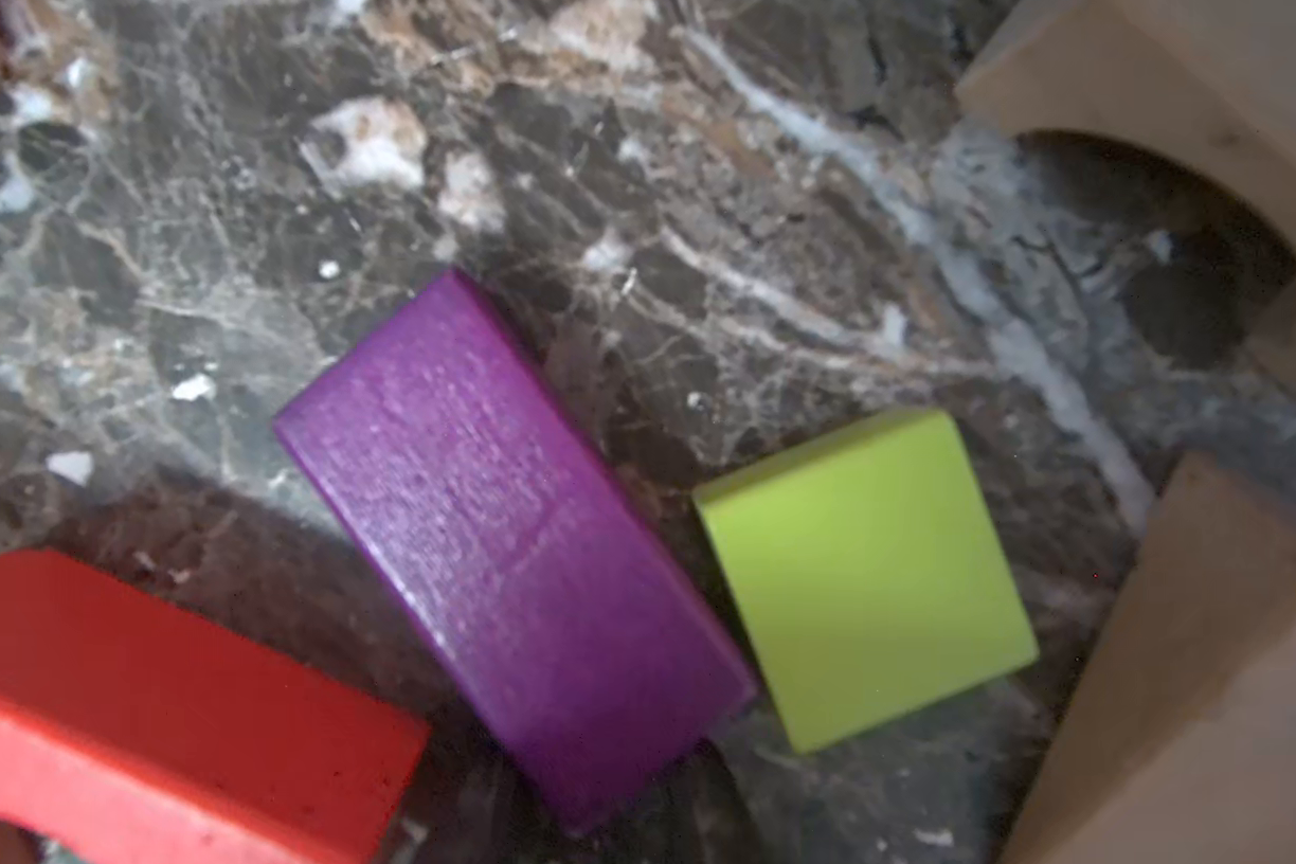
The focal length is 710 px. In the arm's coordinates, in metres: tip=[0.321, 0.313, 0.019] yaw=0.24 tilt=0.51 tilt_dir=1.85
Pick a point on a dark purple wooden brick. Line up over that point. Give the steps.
Dark purple wooden brick: at (588, 654)
Going straight down, the gripper lands at: (587, 781)
Gap right in the image ≈ 0.001 m
Gap up in the image ≈ 0.019 m
Image right, in the arm's axes = (cos(yaw), sin(yaw)) = (cos(0.24), sin(0.24)) = (0.971, 0.238)
Image up, in the arm's axes = (-sin(yaw), cos(yaw)) = (-0.238, 0.971)
Move = gap right * image right + gap up * image up = 0.001 * (0.971, 0.238) + 0.019 * (-0.238, 0.971) = (-0.004, 0.019) m
Goal = tip + move = (0.321, 0.313) + (-0.004, 0.019) = (0.317, 0.332) m
Distance to move = sqrt((-0.004)^2 + 0.019^2) = 0.019 m
Lined up already (within 0.02 m)? 0.019 < 0.02, so yes
